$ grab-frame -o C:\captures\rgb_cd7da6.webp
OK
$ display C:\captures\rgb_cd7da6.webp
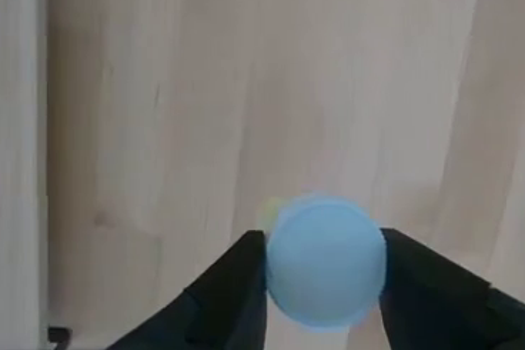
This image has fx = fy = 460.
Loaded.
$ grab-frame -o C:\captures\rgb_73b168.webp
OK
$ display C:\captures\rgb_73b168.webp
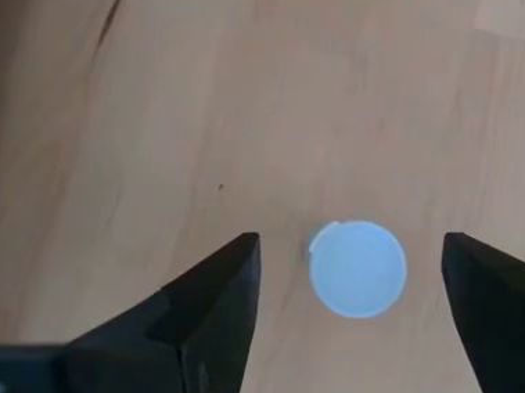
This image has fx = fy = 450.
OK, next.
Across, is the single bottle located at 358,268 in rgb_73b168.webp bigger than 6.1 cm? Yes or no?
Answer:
no
